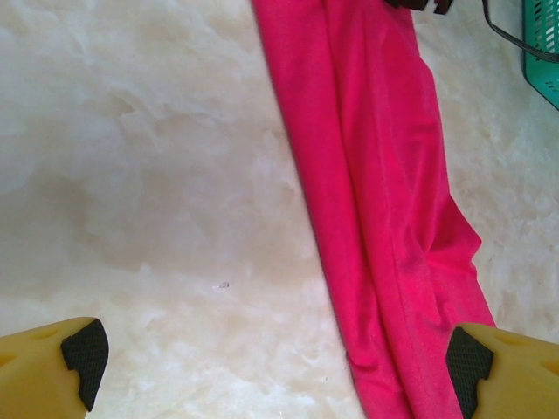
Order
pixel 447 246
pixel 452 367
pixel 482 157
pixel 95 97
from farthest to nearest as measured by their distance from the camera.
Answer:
pixel 482 157 → pixel 447 246 → pixel 95 97 → pixel 452 367

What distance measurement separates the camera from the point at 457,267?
289 millimetres

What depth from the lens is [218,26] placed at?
0.214 m

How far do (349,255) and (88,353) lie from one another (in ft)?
0.576

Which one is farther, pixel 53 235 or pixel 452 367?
pixel 53 235

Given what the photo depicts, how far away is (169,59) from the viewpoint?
0.637 ft

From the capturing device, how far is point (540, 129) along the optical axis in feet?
1.448

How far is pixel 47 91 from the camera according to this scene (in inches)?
6.31

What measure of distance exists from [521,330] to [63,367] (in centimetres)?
41.2

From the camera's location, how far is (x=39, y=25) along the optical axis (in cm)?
16.3

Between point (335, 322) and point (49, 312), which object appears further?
point (335, 322)

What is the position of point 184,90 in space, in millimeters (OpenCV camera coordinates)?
(-51, -70, 196)

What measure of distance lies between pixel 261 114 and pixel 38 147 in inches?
4.88

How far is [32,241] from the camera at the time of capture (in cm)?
14.9

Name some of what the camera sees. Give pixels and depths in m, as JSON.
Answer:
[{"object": "pink-red t-shirt", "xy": [376, 175], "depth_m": 0.239}]

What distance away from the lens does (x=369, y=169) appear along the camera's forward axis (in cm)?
23.9

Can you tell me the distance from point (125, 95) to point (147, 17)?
0.050m

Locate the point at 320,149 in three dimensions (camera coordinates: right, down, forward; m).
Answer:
(0.032, -0.042, 0.233)
